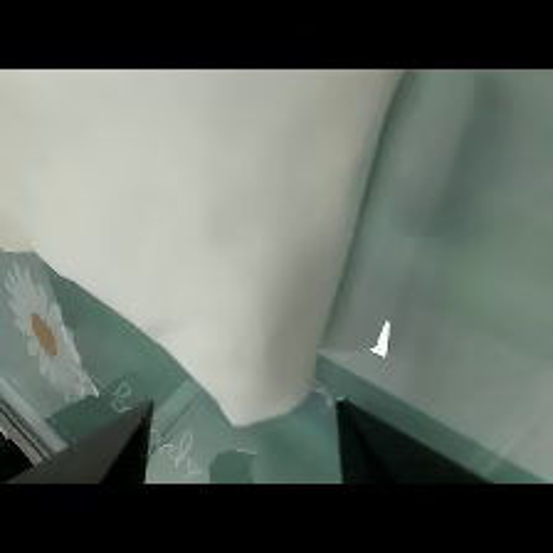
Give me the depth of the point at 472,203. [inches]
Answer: 5.8 in
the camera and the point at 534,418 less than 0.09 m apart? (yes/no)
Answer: No
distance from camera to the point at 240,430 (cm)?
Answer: 29.4 cm
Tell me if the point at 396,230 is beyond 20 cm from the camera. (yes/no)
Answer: No
